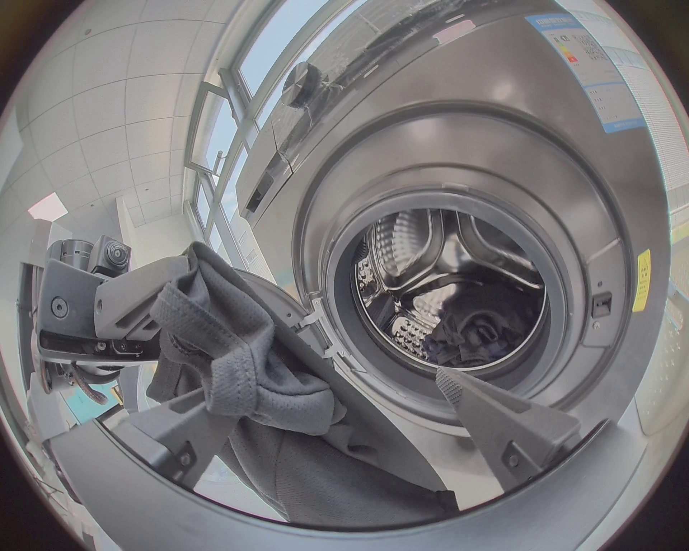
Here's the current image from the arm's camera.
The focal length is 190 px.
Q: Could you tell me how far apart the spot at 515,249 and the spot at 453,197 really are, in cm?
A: Close to 33.7 cm.
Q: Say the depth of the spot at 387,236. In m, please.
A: Depth: 0.534 m.
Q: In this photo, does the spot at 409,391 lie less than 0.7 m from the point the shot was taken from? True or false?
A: True.
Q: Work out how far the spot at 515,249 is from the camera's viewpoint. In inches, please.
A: About 12.5 in.
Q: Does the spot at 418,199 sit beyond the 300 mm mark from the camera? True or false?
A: False.
